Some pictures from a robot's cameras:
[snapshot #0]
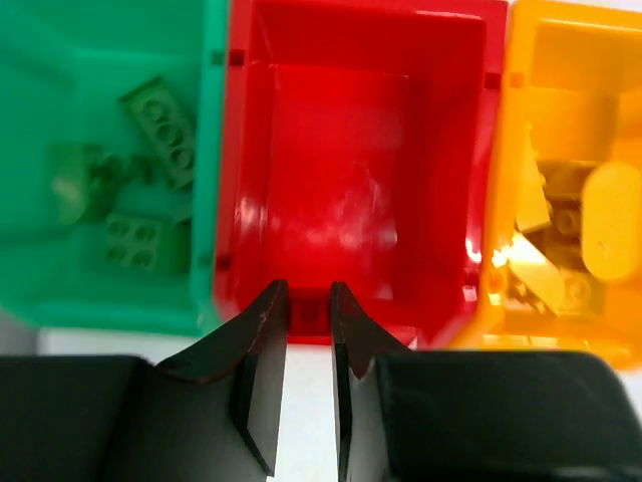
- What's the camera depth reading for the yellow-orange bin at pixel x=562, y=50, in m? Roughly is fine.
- 0.19 meters
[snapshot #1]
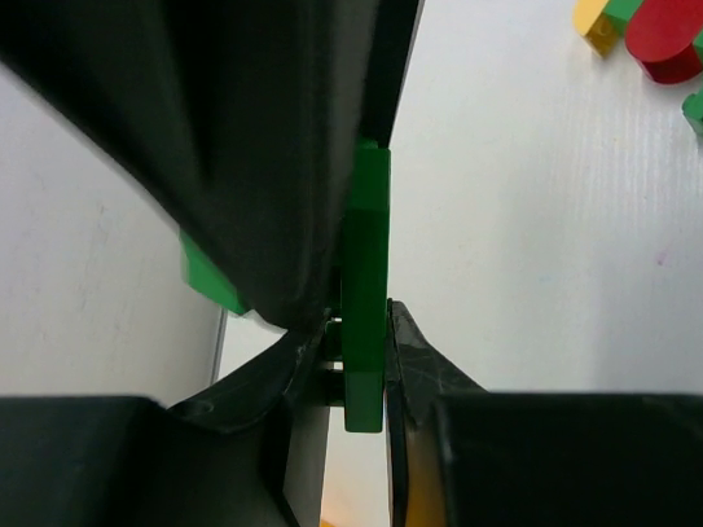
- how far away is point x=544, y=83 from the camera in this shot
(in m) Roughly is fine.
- 0.33 meters
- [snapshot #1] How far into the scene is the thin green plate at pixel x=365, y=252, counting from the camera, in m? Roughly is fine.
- 0.11 meters
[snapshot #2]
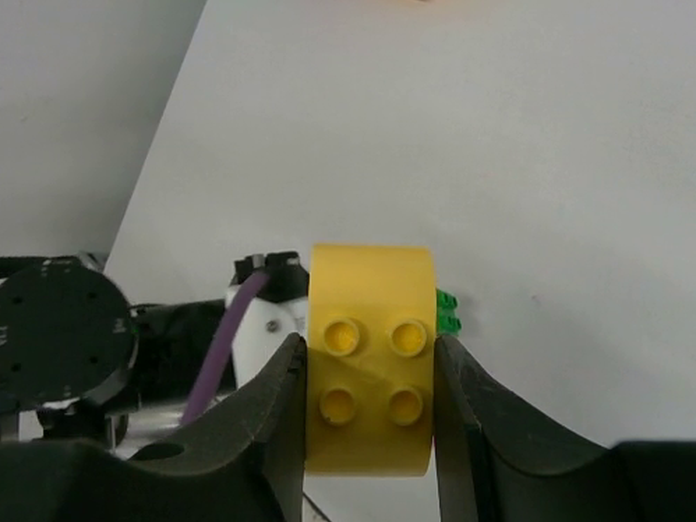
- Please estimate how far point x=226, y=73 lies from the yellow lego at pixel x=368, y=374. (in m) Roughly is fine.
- 0.62 meters
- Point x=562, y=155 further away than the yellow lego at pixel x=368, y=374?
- yes
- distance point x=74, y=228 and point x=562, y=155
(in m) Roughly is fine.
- 0.72 meters
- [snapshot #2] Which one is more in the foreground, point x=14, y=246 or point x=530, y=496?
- point x=530, y=496
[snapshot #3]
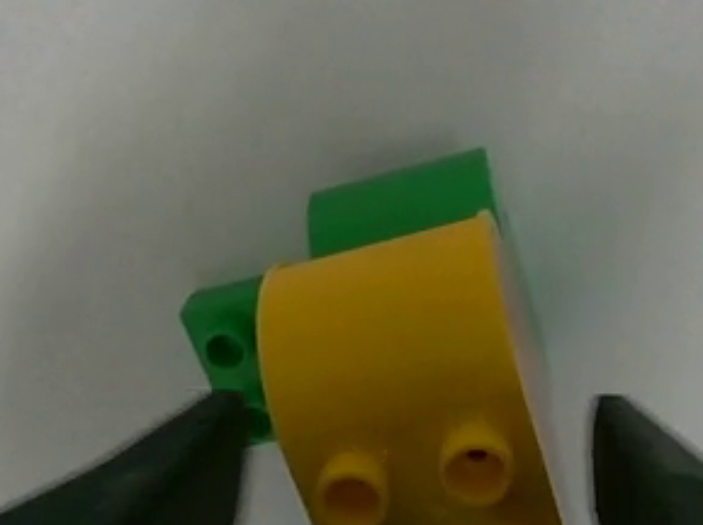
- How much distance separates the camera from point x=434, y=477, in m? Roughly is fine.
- 0.12 meters
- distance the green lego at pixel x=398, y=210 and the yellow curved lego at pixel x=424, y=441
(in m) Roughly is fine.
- 0.05 meters
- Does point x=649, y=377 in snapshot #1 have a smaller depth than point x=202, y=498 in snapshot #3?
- no
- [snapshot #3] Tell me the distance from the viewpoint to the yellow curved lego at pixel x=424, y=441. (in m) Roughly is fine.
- 0.12 meters
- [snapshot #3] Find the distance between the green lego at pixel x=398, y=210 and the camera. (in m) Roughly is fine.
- 0.15 meters
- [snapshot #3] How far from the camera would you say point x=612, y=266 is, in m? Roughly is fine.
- 0.17 meters
